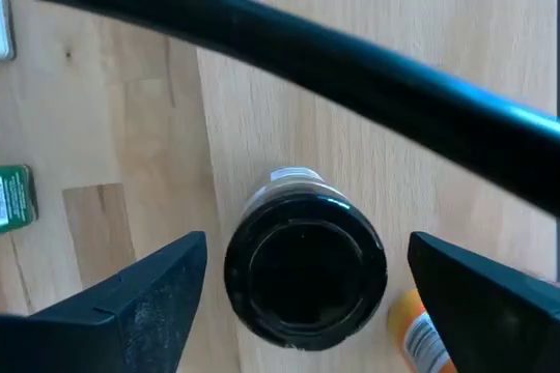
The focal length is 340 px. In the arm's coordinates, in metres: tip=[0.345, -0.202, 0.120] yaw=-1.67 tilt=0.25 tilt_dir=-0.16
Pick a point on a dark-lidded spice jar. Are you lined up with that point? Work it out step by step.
Dark-lidded spice jar: at (305, 267)
Where the gripper would land: (310, 244)
Offset right in the image ≈ -0.004 m
Offset up in the image ≈ 0.000 m
Image right, in the arm's axes = (cos(yaw), sin(yaw)) = (cos(-1.67), sin(-1.67)) = (-0.099, -0.995)
Image up, in the arm's axes = (-sin(yaw), cos(yaw)) = (0.995, -0.099)
Move = offset right × image right + offset up × image up = -0.004 × (-0.099, -0.995) + 0.000 × (0.995, -0.099) = (0.000, 0.004) m
New position = tip + move = (0.345, -0.202) + (0.000, 0.004) = (0.345, -0.198) m
Length of the move = √(0.000² + 0.004²) = 0.004 m
Lined up (within 0.02 m)? 0.004 < 0.02, so yes
